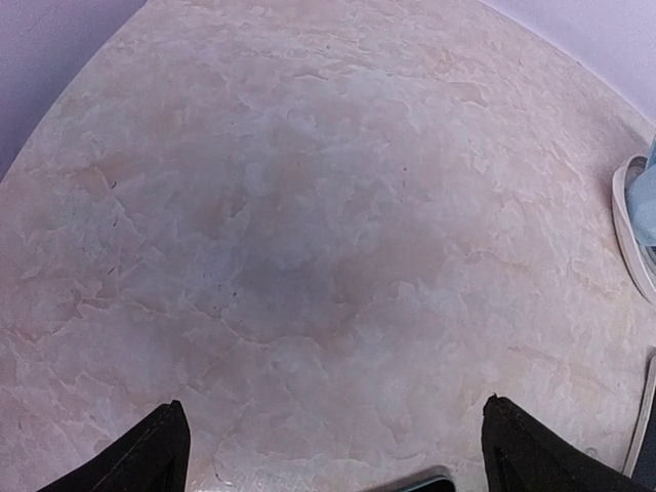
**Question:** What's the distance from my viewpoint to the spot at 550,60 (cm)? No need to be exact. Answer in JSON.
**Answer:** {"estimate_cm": 35}

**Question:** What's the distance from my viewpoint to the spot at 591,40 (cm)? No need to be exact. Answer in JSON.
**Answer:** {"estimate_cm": 35}

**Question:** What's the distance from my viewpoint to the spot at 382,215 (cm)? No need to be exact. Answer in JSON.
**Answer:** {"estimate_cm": 25}

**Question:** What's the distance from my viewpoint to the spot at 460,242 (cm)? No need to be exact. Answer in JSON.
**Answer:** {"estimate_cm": 25}

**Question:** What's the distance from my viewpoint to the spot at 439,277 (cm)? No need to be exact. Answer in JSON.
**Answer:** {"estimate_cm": 24}

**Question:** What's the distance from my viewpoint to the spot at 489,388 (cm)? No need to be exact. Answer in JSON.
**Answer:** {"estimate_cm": 22}

